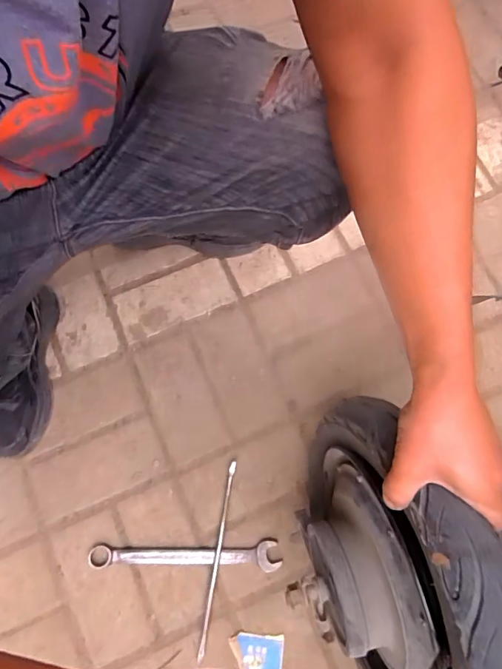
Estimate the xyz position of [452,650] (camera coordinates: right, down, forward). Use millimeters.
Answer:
(142, 223, 312)

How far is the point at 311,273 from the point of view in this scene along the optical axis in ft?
2.400

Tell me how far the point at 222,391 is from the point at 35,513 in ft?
1.043

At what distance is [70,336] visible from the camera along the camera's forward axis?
698 mm

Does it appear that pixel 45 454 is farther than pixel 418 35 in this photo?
Yes

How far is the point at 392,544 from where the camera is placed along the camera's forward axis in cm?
39.2

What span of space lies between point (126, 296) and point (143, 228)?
0.295 meters

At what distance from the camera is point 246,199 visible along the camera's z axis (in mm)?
387

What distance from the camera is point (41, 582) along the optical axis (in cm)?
60.6

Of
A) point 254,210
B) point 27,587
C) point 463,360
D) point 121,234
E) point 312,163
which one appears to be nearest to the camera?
point 463,360

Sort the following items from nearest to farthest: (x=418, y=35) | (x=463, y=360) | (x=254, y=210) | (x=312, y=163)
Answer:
(x=418, y=35)
(x=463, y=360)
(x=312, y=163)
(x=254, y=210)

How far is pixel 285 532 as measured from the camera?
0.629 m

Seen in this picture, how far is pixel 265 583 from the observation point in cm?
61.3

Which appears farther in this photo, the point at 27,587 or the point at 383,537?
the point at 27,587

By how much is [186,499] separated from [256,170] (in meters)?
0.479

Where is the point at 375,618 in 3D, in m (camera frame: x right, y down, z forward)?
(0.114, 0.261, 0.407)

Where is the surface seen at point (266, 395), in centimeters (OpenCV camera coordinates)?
(2.4, 9.3, 67.1)

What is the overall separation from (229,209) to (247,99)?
0.089 m

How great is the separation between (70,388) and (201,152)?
1.470ft

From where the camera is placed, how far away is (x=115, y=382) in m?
0.685

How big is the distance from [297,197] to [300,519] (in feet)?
1.310

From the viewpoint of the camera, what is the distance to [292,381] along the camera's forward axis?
0.685 metres

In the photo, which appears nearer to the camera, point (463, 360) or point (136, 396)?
point (463, 360)
